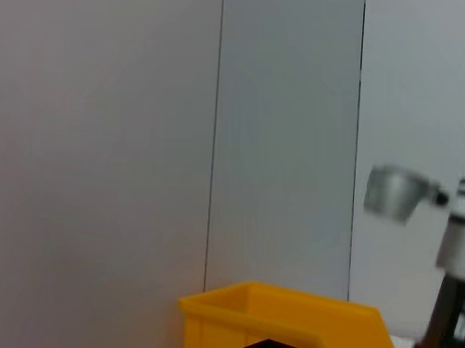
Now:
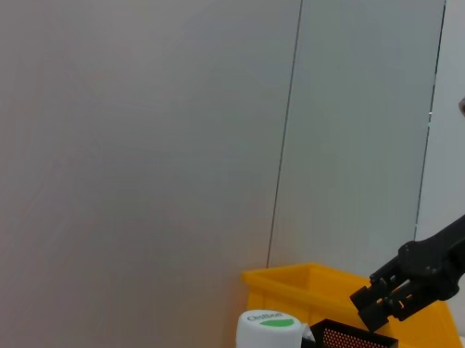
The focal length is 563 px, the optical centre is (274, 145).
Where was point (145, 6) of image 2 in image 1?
[57, 41]
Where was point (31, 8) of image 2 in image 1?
out of view
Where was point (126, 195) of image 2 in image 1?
[48, 235]
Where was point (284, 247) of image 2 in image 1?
[220, 269]
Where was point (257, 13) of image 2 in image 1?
[176, 40]
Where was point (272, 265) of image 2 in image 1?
[209, 288]
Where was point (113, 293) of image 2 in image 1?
[41, 337]
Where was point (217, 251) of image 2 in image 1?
[150, 281]
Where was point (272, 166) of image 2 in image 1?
[203, 189]
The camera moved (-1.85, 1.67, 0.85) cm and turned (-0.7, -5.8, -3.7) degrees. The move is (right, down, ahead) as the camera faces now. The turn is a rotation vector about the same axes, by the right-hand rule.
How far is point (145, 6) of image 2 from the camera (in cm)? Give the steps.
Match in image 1: (57, 41)
Lens distortion: small
Without the rotation = (57, 41) rotated by (0.7, 5.8, 3.7) degrees = (127, 26)
Disparity in y = 26 - 6 = 20 px
Pixels from centre = 26 - 145 = -119 px
Depth = (focal length × move down - pixels from centre × move ahead) / disparity = (563 × 1.67 - (-119) × 0.85) / 20 = (940.21 - (-101.15)) / 20 = 1041.36 / 20 = 52.1 cm
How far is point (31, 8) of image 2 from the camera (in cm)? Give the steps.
Match in image 1: out of view, so can't triangulate
Depth ≈ 43.9 cm
